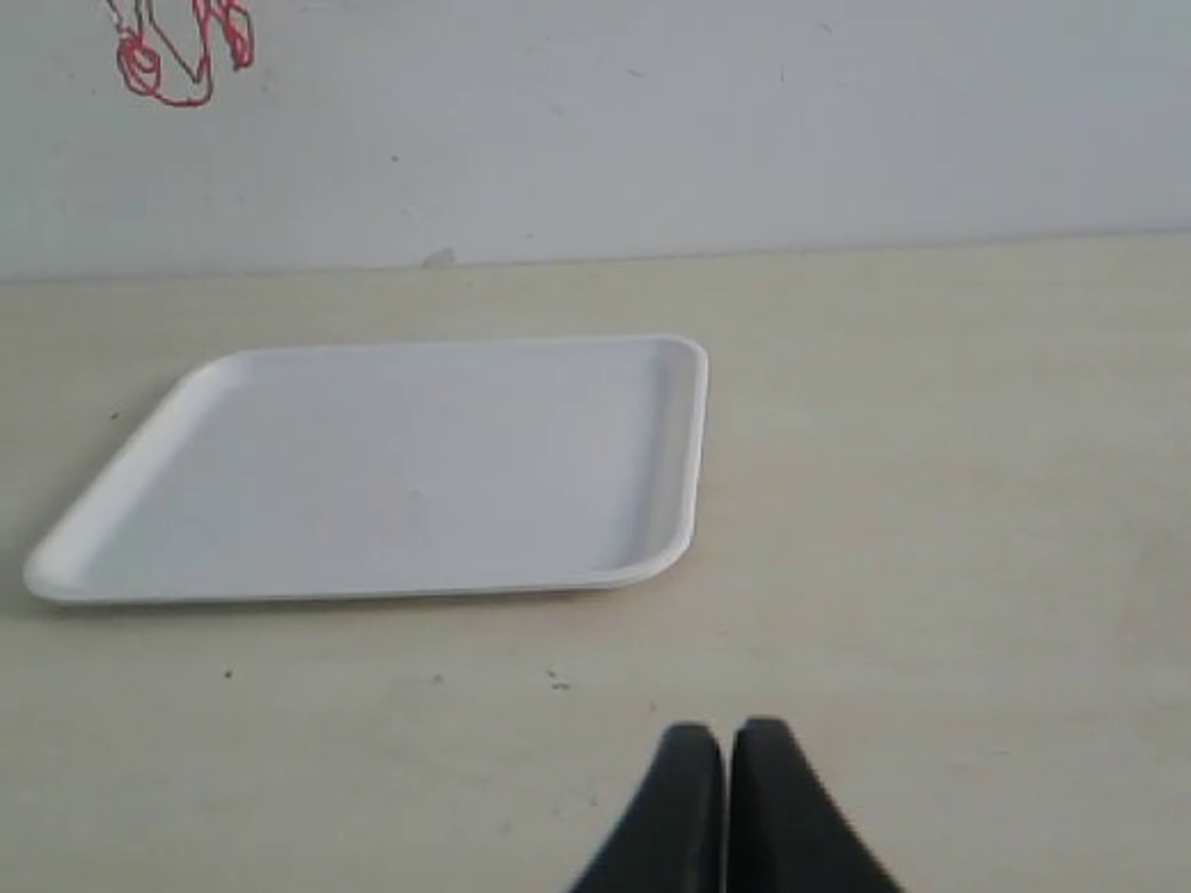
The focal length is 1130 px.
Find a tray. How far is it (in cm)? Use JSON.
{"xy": [507, 463], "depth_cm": 49.2}
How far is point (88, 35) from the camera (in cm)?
61.3
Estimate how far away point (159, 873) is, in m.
0.330
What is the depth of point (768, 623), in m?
0.398
